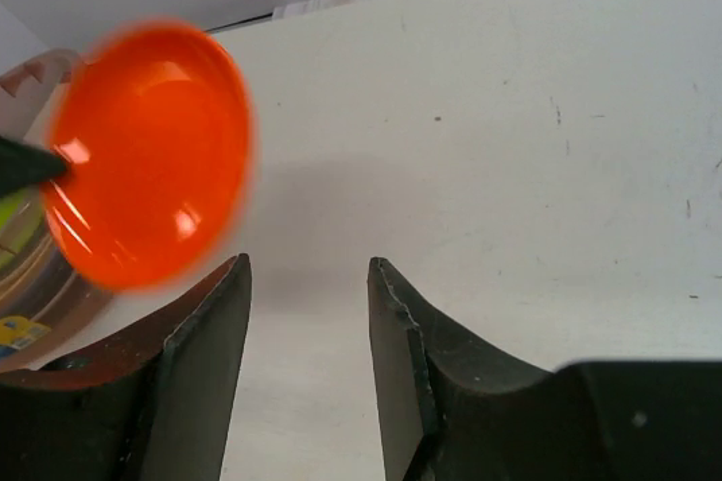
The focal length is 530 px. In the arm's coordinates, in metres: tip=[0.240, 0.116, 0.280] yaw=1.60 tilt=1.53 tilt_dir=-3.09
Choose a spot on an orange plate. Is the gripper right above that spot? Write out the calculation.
Orange plate: pixel (151, 128)
Going straight down, the gripper lands at: (487, 458)
Gap right in the image ≈ -0.127 m
Gap up in the image ≈ 0.146 m
Image right, in the arm's axes = (cos(yaw), sin(yaw)) = (cos(1.60), sin(1.60)) = (-0.029, 1.000)
Image up, in the arm's axes = (-sin(yaw), cos(yaw)) = (-1.000, -0.029)
Move = gap right × image right + gap up × image up = -0.127 × (-0.029, 1.000) + 0.146 × (-1.000, -0.029) = (-0.142, -0.131) m
Target = tip + move = (0.240, 0.116) + (-0.142, -0.131) = (0.098, -0.015) m
Length of the move = √((-0.142)² + (-0.131)²) = 0.193 m
Lined up (within 0.02 m)? 0.193 ≥ 0.02, so no
